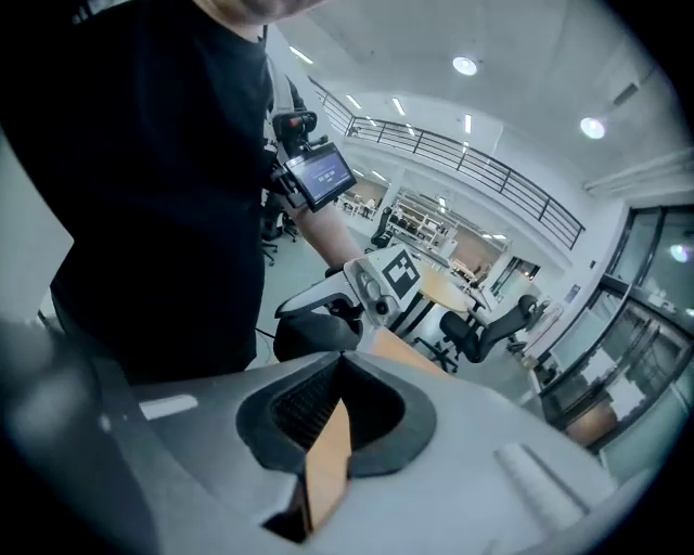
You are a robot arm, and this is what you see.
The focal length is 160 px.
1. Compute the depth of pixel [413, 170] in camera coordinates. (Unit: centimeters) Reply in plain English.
Seen from the camera, pixel [413, 170] lies at a depth of 377 centimeters.
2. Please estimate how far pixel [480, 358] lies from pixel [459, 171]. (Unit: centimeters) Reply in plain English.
A straight line from pixel [480, 358] to pixel [459, 171] would be 419 centimeters long.
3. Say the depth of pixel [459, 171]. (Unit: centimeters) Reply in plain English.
Measured from the camera, pixel [459, 171] is 318 centimeters away.
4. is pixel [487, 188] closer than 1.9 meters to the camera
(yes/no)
No.
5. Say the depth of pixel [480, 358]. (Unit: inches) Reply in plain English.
From the lens, pixel [480, 358] is about 44 inches away.
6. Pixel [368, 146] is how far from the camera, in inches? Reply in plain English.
Looking through the camera, pixel [368, 146] is about 166 inches away.
